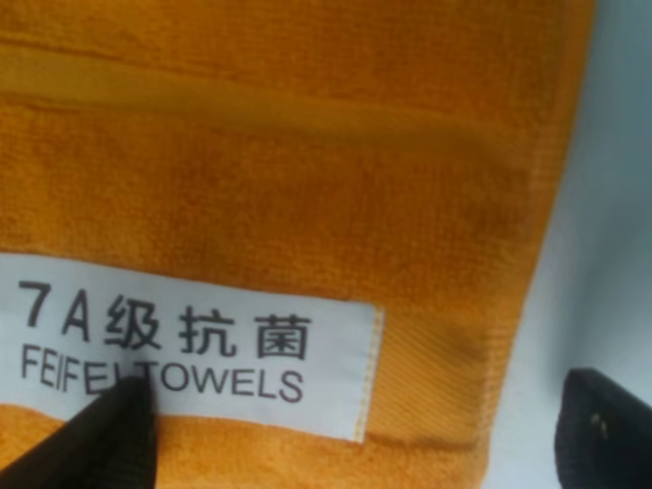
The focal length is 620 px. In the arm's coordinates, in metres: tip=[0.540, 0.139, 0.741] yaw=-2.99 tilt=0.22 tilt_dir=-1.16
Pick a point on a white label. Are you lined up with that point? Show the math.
White label: pixel (222, 351)
Going straight down, the gripper lands at: (348, 398)
Gap right in the picture ~ -0.023 m
Gap up in the picture ~ 0.014 m
Picture right, in the arm's axes = (cos(yaw), sin(yaw)) = (cos(-2.99), sin(-2.99)) = (-0.989, -0.151)
Picture up, in the arm's axes = (-sin(yaw), cos(yaw)) = (0.151, -0.989)
Move = gap right * picture right + gap up * picture up = -0.023 * (-0.989, -0.151) + 0.014 * (0.151, -0.989) = (0.025, -0.010) m
Target = tip + move = (0.540, 0.139) + (0.025, -0.010) = (0.565, 0.129) m
Distance to move = sqrt(0.025**2 + (-0.010)**2) = 0.027 m
Lined up (within 0.02 m)? 0.027 >= 0.02, so no
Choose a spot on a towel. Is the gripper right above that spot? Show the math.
Towel: pixel (361, 150)
Going straight down, the gripper lands at: (348, 398)
Gap right in the picture ~ 0.002 m
Gap up in the picture ~ 0.049 m
Picture right, in the arm's axes = (cos(yaw), sin(yaw)) = (cos(-2.99), sin(-2.99)) = (-0.989, -0.151)
Picture up, in the arm's axes = (-sin(yaw), cos(yaw)) = (0.151, -0.989)
Move = gap right * picture right + gap up * picture up = 0.002 * (-0.989, -0.151) + 0.049 * (0.151, -0.989) = (0.005, -0.049) m
Target = tip + move = (0.540, 0.139) + (0.005, -0.049) = (0.545, 0.090) m
Distance to move = sqrt(0.005**2 + (-0.049)**2) = 0.049 m
Lined up (within 0.02 m)? 0.049 >= 0.02, so no
